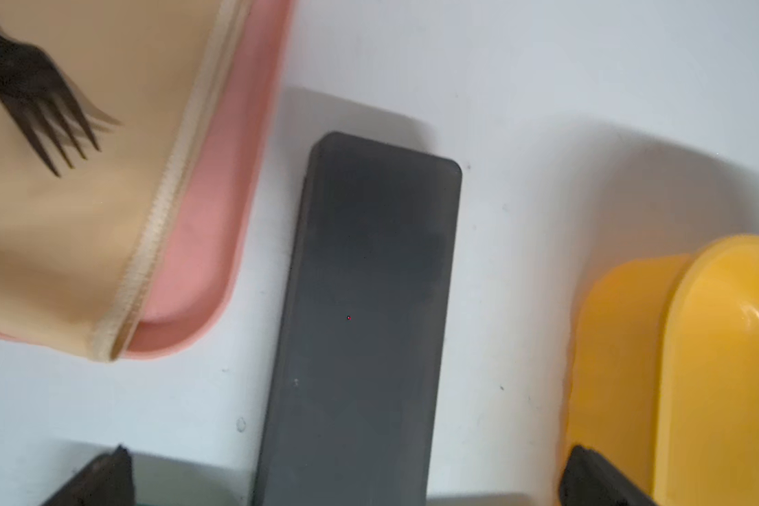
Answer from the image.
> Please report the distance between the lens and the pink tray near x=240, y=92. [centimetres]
21.0 cm
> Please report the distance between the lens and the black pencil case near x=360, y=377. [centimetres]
19.3 cm
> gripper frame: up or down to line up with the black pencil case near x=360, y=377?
down
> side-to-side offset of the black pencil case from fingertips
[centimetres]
right by 0.5 cm
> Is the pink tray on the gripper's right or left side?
left
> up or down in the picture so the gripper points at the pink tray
up
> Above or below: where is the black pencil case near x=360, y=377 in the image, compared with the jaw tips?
above
